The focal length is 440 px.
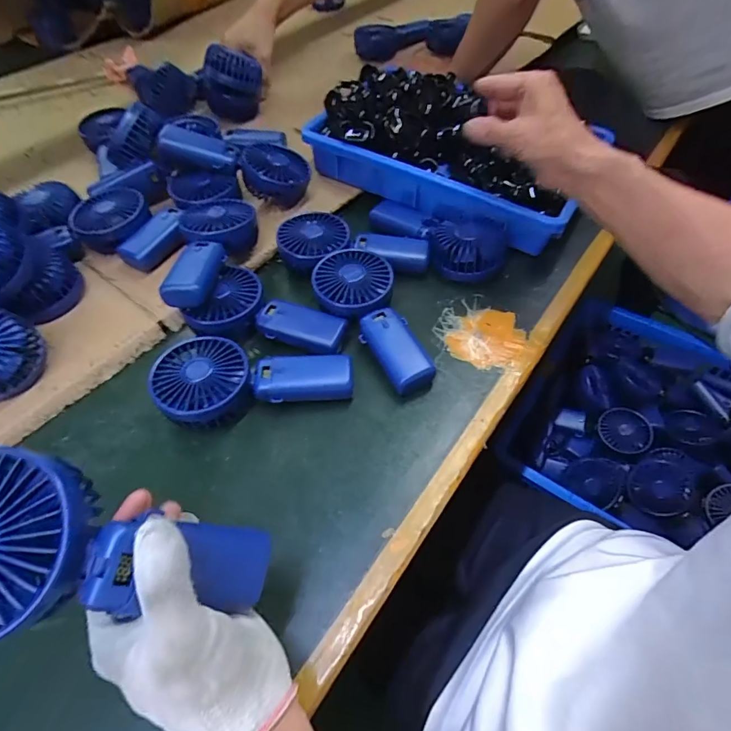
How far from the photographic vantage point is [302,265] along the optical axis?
20.11 inches

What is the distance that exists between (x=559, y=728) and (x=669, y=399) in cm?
66.6

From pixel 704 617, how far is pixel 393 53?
105.2 cm

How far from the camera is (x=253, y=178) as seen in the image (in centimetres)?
55.7

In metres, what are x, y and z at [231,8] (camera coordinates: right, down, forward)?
(-0.296, -0.793, 0.969)

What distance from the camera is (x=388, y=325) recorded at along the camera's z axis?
44.4 cm

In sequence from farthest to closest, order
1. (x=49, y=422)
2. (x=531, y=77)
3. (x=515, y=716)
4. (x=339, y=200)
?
(x=339, y=200), (x=49, y=422), (x=531, y=77), (x=515, y=716)

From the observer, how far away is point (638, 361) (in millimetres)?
848

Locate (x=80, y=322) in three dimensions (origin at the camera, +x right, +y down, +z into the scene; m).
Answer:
(-0.309, -0.046, 0.481)

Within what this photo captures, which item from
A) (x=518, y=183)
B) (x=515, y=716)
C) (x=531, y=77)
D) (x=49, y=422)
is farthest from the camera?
(x=518, y=183)

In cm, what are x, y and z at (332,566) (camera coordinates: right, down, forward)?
(-2.6, 15.8, 34.4)

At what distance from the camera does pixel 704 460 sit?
70.7 centimetres

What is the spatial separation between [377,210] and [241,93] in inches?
14.39

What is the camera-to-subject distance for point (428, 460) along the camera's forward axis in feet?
1.280

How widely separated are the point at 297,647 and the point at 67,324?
0.403m

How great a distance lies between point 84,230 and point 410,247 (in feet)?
1.276

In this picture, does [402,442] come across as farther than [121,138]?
No

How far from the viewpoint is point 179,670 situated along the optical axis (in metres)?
0.201

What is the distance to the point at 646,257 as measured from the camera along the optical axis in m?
0.409

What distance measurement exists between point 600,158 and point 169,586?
1.471ft

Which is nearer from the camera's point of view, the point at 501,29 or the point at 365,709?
the point at 365,709

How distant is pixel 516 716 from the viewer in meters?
0.339

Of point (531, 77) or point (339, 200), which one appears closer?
point (531, 77)
